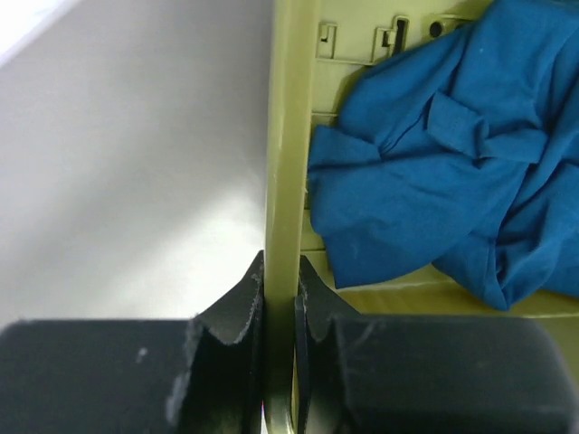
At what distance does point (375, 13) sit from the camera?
21.4cm

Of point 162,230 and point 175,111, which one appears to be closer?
point 175,111

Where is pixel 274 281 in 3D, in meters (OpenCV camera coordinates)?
(-0.004, 0.018, 0.101)

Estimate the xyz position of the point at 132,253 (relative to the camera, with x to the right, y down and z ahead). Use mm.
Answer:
(-118, 26, 265)

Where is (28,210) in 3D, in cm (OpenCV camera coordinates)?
(-18.0, -0.6, 24.1)

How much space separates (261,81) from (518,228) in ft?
0.680

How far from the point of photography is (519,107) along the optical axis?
0.743ft

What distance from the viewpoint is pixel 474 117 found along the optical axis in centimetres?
22.5

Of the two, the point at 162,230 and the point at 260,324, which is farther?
the point at 162,230

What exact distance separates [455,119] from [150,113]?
0.197 m

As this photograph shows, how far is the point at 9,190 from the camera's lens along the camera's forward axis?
0.770ft

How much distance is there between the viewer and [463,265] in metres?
0.251

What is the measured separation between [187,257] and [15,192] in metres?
0.121

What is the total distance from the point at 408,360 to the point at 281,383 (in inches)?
3.41

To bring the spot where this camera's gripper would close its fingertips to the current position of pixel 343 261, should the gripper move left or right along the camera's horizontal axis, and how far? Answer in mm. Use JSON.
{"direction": "right", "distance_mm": 40}

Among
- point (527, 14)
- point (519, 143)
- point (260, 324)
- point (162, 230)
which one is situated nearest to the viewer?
point (260, 324)

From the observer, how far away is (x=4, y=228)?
0.797 feet

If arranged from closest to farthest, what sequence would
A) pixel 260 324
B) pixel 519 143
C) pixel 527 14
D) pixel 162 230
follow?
pixel 260 324 < pixel 527 14 < pixel 519 143 < pixel 162 230

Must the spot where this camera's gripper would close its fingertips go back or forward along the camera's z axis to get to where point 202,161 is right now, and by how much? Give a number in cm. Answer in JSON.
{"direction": "forward", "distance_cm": 9.9}

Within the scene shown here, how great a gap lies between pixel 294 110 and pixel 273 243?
0.118 feet

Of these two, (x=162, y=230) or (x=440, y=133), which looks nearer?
(x=440, y=133)

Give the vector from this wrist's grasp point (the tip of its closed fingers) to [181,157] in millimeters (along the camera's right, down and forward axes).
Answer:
(-72, -61, 96)

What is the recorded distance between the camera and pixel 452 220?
0.239m

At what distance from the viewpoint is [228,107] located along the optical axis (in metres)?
0.238

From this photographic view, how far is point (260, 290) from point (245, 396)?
0.039 metres

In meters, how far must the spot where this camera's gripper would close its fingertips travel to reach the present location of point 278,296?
0.047

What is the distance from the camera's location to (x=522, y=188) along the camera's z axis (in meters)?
0.245
